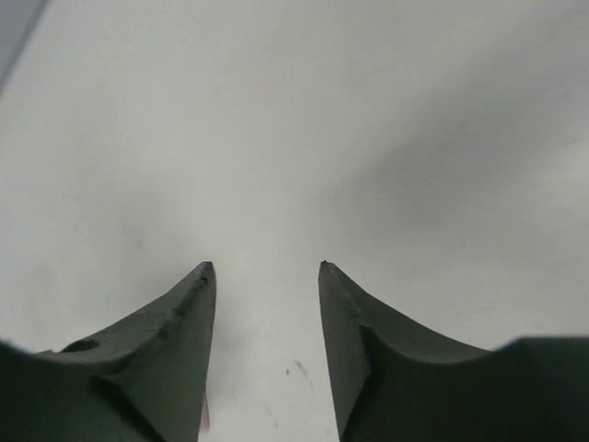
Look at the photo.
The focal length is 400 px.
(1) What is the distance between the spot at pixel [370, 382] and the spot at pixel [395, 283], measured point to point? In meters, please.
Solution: 0.218 m
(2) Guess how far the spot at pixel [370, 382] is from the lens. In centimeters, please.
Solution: 7.6 cm
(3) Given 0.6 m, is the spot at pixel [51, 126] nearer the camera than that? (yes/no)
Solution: yes
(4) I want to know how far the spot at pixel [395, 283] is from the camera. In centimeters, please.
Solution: 28.6 cm
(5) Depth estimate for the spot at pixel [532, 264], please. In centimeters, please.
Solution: 24.2 cm
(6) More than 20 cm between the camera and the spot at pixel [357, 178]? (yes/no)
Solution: yes
